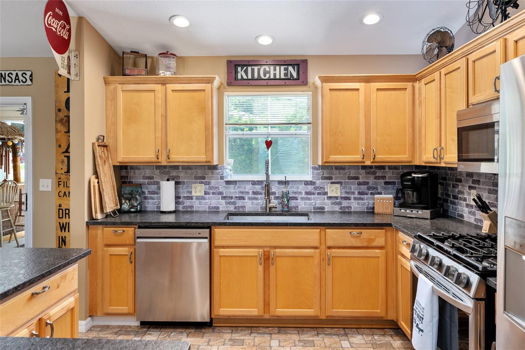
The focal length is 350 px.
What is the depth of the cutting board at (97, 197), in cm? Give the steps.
Edges: (91, 176), (100, 219)
Actual span: about 38.2 cm
Span in pixels = sqrt((100 - 91)^2 + (219 - 176)^2) = 44 px
Depth = focal length * actual span / span in pixels = 350 * 38.2 / 44 = 303.9 cm
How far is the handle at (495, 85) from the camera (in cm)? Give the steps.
Edges: (497, 75), (497, 93)
Actual span: about 10.0 cm
Span in pixels = 93 - 75 = 18 px
Depth = focal length * actual span / span in pixels = 350 * 10.0 / 18 = 194.4 cm
